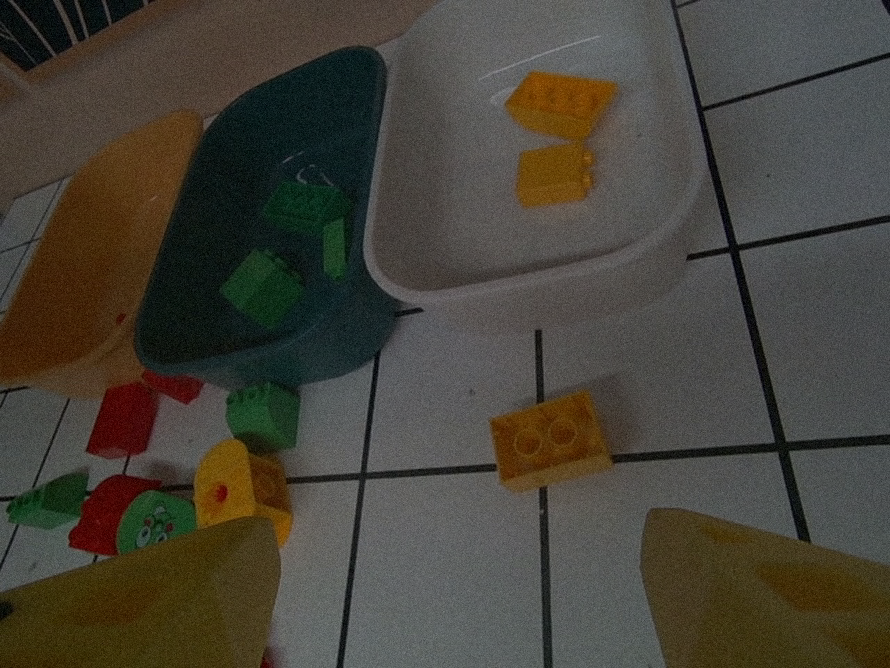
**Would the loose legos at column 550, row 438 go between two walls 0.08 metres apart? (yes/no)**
yes

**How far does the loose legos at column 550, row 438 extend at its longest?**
roughly 0.049 metres

